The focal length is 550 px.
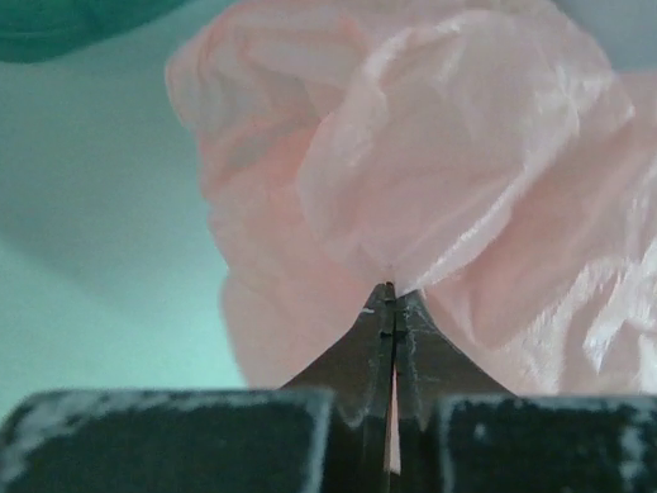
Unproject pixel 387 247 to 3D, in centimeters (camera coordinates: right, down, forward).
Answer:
(1.6, 0.0, 14.6)

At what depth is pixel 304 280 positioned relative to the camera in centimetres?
18.0

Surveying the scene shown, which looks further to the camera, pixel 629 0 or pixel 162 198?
pixel 629 0

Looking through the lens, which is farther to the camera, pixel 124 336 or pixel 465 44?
pixel 124 336

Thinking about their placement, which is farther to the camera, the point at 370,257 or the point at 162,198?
the point at 162,198

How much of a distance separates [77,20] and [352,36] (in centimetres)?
23.6

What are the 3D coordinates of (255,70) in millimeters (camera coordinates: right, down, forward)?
(-25, -61, 192)

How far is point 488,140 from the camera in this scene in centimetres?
14.9

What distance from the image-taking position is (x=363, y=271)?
15.0 cm

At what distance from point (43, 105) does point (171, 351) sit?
186mm

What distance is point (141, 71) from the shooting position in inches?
16.54

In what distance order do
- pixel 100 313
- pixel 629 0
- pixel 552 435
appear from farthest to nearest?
1. pixel 629 0
2. pixel 100 313
3. pixel 552 435

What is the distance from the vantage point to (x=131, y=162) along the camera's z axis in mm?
400

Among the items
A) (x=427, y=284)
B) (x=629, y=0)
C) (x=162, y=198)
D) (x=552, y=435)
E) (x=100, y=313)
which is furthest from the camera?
(x=629, y=0)

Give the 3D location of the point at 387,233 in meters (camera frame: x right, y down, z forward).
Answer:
(0.016, -0.004, 0.147)

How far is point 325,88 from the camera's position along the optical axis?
0.175 metres

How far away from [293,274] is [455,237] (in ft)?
0.207

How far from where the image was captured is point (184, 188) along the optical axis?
0.409 m

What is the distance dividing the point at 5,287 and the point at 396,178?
0.295 m

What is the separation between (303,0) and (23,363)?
280mm

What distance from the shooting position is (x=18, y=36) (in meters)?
0.334

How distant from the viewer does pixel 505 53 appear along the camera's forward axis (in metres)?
0.153

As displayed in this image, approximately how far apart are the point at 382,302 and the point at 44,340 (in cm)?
29.3
